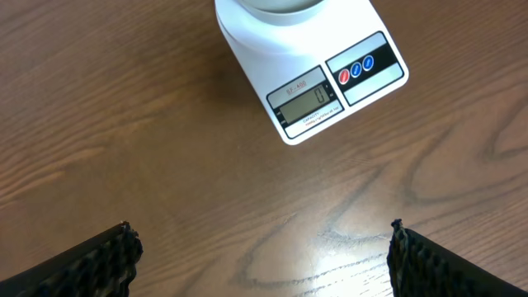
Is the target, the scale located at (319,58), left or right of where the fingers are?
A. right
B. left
A. right

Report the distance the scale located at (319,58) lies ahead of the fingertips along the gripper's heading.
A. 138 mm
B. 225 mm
B. 225 mm

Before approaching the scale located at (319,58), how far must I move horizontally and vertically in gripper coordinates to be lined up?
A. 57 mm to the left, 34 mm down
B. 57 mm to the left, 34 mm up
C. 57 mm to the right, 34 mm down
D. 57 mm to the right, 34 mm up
D. 57 mm to the right, 34 mm up

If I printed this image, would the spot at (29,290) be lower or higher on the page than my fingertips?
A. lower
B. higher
A. lower

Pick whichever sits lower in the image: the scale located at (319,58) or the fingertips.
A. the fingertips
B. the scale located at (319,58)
A. the fingertips

